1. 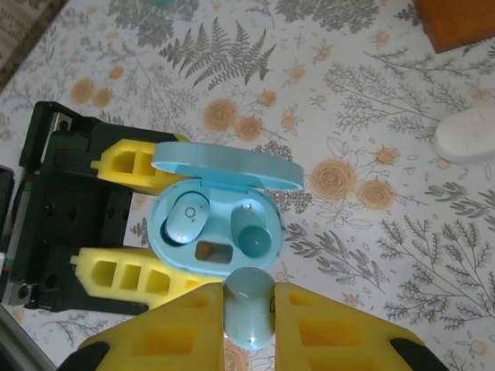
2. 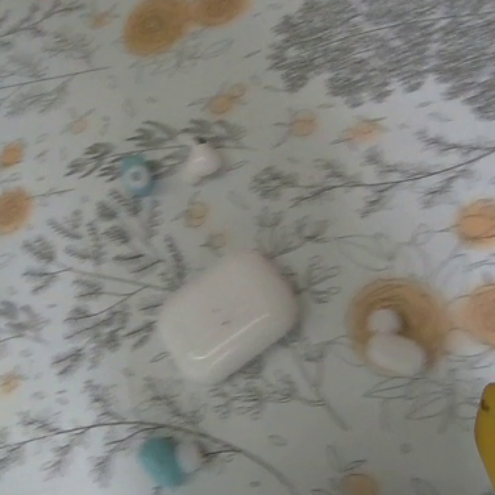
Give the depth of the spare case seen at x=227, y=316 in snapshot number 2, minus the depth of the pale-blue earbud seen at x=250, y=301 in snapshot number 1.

131 mm.

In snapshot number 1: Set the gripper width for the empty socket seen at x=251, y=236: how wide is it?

14 mm.

